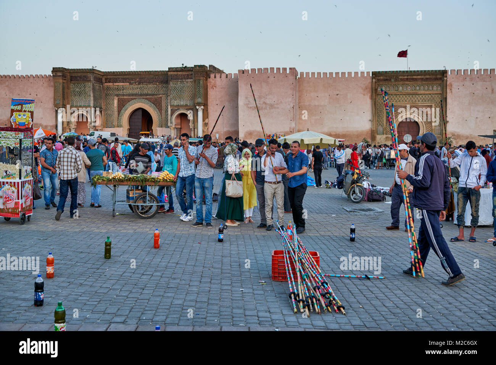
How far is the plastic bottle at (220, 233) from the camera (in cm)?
712.5
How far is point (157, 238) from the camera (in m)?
6.578
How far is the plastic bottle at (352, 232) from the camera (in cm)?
734.4
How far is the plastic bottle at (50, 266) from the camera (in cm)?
505.1
